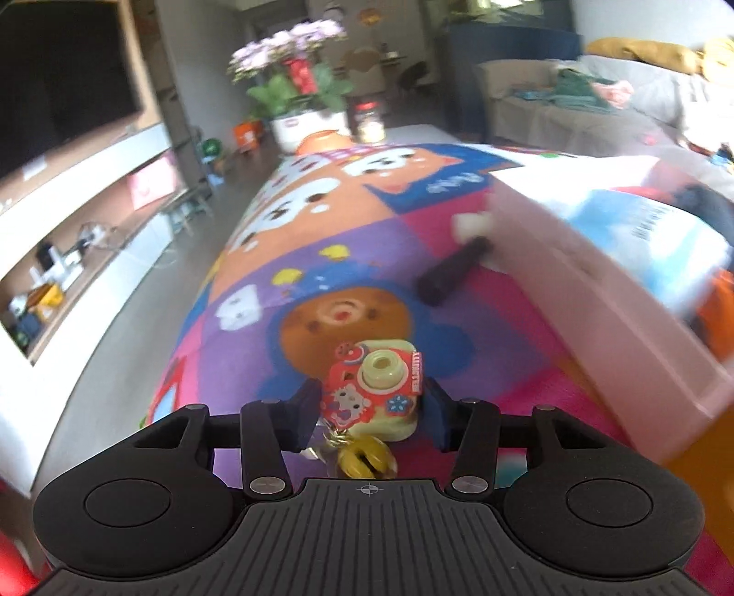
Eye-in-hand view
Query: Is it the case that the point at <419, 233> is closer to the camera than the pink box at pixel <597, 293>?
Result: no
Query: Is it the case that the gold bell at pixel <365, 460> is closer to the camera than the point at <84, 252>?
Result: yes
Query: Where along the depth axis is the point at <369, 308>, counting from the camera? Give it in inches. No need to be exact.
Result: ~9 inches
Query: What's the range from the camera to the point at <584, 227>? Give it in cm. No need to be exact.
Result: ~17 centimetres
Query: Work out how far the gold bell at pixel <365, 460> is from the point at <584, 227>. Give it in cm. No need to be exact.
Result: ~17 centimetres
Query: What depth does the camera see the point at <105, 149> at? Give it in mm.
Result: ~1316 millimetres
